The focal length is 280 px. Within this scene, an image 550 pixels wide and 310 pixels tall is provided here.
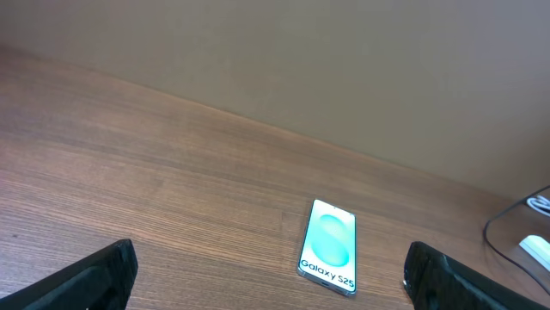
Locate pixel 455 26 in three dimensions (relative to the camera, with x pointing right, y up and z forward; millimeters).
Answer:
(342, 247, 526)

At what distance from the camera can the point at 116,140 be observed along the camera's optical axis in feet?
1.31

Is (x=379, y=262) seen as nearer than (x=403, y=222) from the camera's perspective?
Yes

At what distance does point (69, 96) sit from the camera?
454mm

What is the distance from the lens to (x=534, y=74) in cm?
57.4

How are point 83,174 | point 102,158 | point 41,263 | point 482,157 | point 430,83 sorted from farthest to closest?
point 482,157 → point 430,83 → point 102,158 → point 83,174 → point 41,263

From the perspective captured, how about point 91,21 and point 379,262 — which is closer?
point 379,262

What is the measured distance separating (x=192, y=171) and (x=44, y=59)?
0.41 metres

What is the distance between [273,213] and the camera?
38.0 cm

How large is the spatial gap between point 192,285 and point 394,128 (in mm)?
545

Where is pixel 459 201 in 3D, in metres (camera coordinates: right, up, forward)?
(0.410, -0.102, 0.616)

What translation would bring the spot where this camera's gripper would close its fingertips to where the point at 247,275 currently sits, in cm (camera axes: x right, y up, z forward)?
(-2.8, -8.9, 19.1)

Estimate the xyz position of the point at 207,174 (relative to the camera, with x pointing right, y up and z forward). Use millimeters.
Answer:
(-98, -26, 403)

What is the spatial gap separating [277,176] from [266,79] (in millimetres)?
223

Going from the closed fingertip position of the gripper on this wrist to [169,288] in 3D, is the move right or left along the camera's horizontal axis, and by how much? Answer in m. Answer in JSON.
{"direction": "left", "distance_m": 0.094}

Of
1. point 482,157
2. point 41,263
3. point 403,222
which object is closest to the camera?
point 41,263

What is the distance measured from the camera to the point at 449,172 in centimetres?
69.8

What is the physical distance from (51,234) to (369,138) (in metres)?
0.59

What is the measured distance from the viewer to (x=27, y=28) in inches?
20.58

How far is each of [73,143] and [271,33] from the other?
1.241 ft

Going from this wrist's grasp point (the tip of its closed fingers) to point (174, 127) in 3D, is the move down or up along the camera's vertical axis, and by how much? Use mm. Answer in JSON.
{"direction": "up", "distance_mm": 84}

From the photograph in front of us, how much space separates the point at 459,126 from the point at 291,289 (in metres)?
0.57

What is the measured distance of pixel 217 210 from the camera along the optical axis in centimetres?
35.0

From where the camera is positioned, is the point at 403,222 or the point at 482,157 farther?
the point at 482,157

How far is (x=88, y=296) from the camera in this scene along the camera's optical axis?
0.232 ft

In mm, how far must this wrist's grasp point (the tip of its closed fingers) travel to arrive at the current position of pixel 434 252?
50

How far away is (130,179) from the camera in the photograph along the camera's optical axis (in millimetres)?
344
